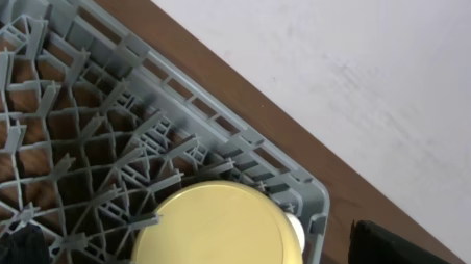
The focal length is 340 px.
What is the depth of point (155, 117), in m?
0.463
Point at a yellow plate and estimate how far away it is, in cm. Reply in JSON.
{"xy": [218, 259], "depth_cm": 33.5}
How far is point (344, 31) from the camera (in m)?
0.480
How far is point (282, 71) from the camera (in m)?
0.574
